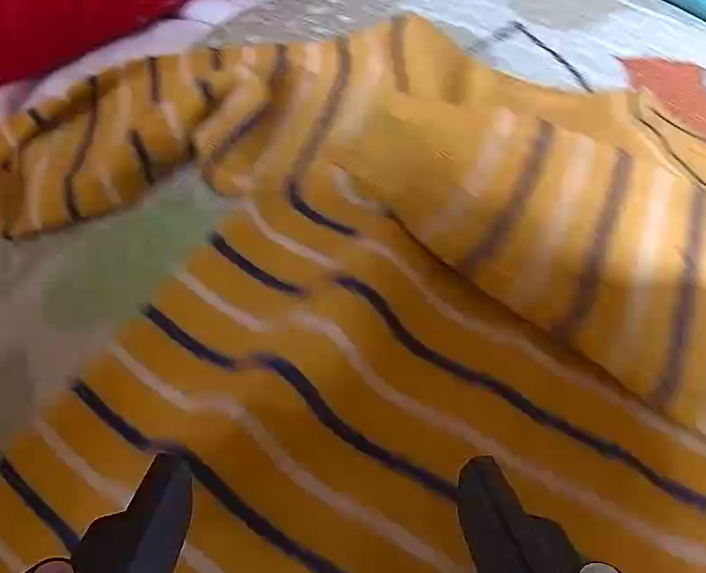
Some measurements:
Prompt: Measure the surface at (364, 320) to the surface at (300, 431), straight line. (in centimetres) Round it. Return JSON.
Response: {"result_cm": 4}

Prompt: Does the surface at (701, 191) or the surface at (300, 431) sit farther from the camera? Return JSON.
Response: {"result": "surface at (701, 191)"}

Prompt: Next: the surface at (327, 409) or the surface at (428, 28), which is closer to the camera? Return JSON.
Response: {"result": "surface at (327, 409)"}

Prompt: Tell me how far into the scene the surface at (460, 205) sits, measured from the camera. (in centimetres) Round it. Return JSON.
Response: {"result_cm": 21}

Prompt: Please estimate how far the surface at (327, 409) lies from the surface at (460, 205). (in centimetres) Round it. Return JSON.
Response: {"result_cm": 9}

